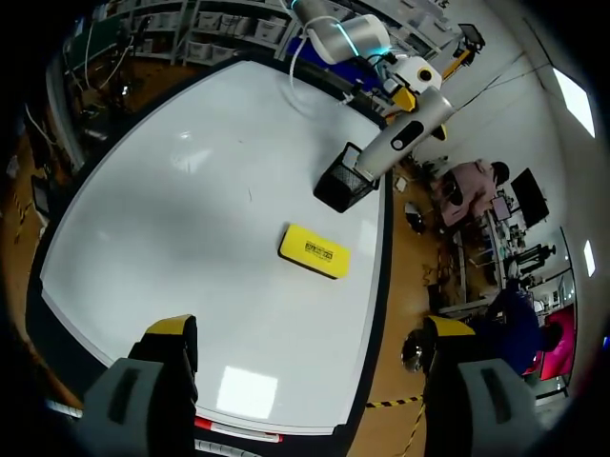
the eraser at pixel column 315, row 251 depth from viewpoint (mm): 298
closer: the spot at column 401, row 363 or the spot at column 295, row 114: spot at column 295, row 114
greater camera distance (the probe at pixel column 410, row 133, the spot at column 418, row 191): spot at column 418, row 191
the spot at column 200, row 348/the spot at column 373, row 363 closer to camera: spot at column 200, row 348
the spot at column 422, row 155 depth estimate (mm): 2391
